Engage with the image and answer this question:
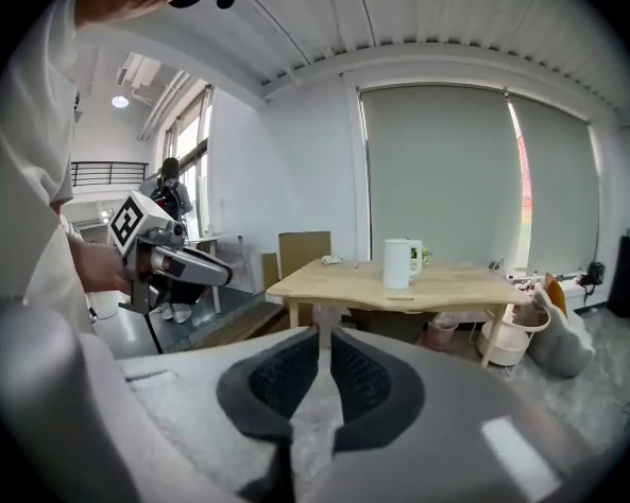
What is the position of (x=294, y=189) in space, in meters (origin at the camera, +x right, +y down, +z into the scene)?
(-0.215, -0.652, 1.613)

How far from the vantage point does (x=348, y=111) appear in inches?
48.40

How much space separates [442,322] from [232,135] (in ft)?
10.800

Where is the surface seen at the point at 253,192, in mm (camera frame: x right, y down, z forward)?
(-763, -722, 1846)

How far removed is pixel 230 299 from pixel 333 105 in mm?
2420

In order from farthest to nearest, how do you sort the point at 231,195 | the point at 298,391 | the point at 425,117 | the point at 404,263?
the point at 231,195, the point at 425,117, the point at 404,263, the point at 298,391

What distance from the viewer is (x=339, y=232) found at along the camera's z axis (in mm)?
1510

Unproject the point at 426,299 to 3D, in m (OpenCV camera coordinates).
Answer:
(0.495, 0.219, 0.609)

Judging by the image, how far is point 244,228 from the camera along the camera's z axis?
2003 millimetres

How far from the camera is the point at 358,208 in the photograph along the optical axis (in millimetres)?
1382

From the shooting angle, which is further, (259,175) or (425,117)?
(259,175)

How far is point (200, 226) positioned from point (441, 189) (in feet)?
13.041

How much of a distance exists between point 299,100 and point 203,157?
248.0cm

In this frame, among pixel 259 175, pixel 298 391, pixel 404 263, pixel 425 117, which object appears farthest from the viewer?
pixel 259 175

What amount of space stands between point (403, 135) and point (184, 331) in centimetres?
271.8

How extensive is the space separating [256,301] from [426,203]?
6.935 feet

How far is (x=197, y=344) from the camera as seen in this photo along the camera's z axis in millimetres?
1093

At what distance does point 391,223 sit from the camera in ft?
4.746

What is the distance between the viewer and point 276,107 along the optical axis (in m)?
1.512

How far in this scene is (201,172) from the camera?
2752 millimetres

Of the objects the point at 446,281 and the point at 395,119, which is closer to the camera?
the point at 446,281

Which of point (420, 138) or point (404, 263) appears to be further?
point (420, 138)

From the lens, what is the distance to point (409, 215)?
1.367 metres
